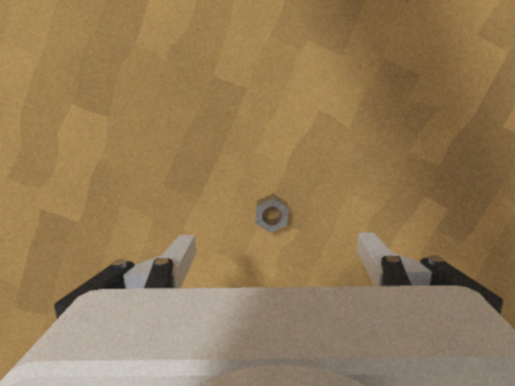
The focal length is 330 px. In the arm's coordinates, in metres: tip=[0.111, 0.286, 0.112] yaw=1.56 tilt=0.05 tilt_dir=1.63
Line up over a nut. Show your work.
Nut: at (274, 221)
Where the gripper would land: (271, 202)
Gap right in the image ~ 0.001 m
Gap up in the image ~ -0.015 m
Image right, in the arm's axes = (cos(yaw), sin(yaw)) = (cos(1.56), sin(1.56)) = (0.011, 1.000)
Image up, in the arm's axes = (-sin(yaw), cos(yaw)) = (-1.000, 0.011)
Move = gap right * image right + gap up * image up = 0.001 * (0.011, 1.000) + (-0.015) * (-1.000, 0.011) = (0.015, 0.001) m
Goal = tip + move = (0.111, 0.286) + (0.015, 0.001) = (0.126, 0.287) m
Distance to move = sqrt(0.015**2 + 0.001**2) = 0.015 m
Lined up to begin with (within 0.02 m)? 0.015 < 0.02, so yes
